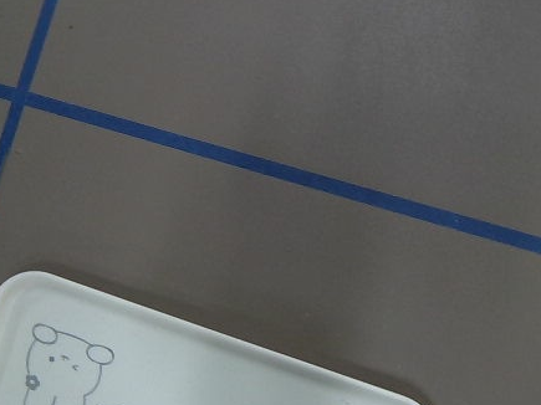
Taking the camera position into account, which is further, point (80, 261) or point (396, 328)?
point (80, 261)

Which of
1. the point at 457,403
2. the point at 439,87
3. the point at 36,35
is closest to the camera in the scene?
the point at 457,403

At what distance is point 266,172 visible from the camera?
1.257 feet

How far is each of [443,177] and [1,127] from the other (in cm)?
30.6

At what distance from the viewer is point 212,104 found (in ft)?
1.289

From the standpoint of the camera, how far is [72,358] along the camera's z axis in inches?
15.00

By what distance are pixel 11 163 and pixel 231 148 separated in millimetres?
157

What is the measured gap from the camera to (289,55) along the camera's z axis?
39.1 cm

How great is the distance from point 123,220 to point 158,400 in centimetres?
12.3

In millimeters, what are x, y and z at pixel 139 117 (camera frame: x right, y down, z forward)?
(-90, -59, 397)

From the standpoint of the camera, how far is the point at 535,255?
1.179 feet

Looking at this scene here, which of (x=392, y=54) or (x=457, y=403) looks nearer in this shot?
(x=457, y=403)

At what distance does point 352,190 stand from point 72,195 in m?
0.192

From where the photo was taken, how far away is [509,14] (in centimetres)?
37.8

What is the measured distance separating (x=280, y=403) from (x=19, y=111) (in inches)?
10.67

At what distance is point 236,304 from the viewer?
376mm

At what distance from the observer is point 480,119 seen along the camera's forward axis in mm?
372

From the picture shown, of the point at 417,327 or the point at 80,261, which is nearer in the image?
the point at 417,327

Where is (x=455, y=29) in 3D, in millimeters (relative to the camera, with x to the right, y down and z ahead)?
(120, -113, 381)

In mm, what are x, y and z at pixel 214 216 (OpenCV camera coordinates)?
(-38, 10, 384)

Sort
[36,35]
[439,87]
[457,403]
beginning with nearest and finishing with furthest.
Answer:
[457,403]
[439,87]
[36,35]

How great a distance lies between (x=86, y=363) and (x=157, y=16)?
0.243 meters

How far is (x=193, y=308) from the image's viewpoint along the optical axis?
1.242 feet
